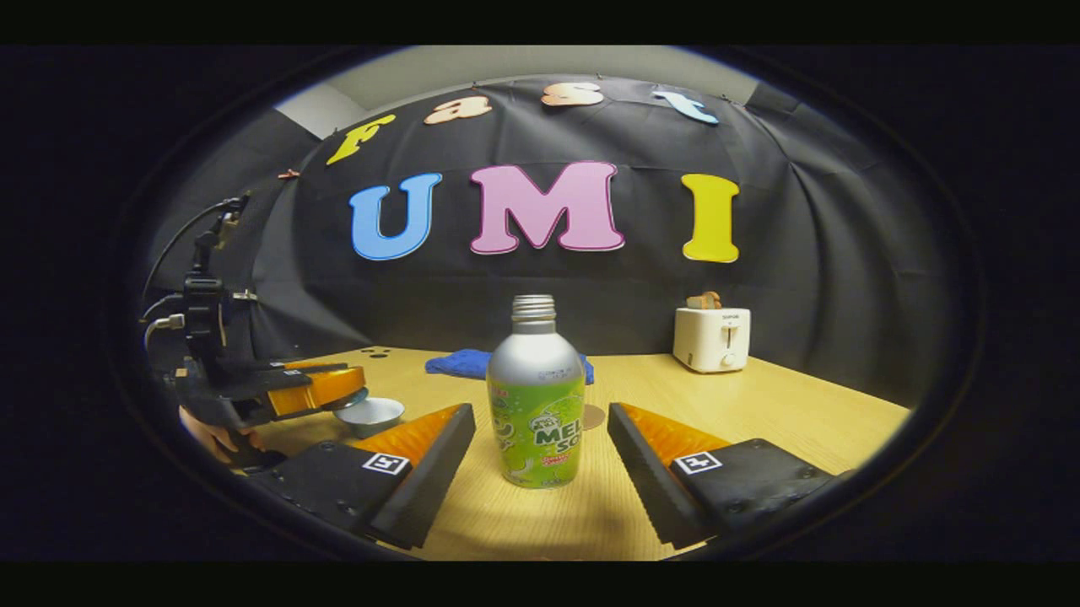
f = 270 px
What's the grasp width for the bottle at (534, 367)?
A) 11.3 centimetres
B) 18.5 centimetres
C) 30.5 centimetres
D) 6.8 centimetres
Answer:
D) 6.8 centimetres
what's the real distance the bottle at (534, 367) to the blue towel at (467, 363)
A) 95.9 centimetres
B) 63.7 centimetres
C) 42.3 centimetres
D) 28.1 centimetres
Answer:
C) 42.3 centimetres
